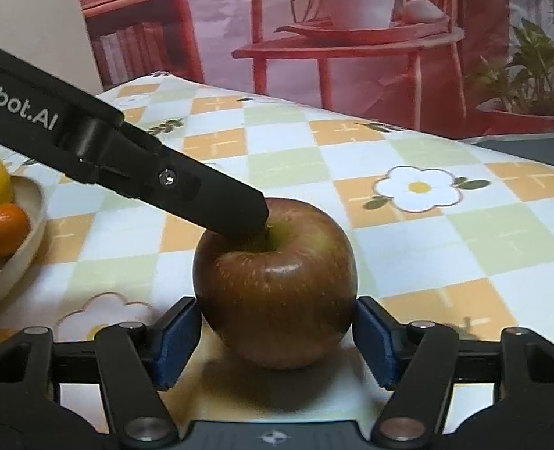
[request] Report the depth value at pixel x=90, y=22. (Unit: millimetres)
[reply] 694 millimetres.
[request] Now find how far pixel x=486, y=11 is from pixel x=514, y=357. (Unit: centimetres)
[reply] 86.7 centimetres.
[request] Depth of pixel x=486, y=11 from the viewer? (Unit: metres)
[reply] 0.716 metres.
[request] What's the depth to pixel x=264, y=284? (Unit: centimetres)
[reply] 12.4 centimetres.
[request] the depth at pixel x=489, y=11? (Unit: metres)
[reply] 0.717 metres.
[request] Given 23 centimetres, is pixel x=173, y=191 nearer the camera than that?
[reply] Yes.
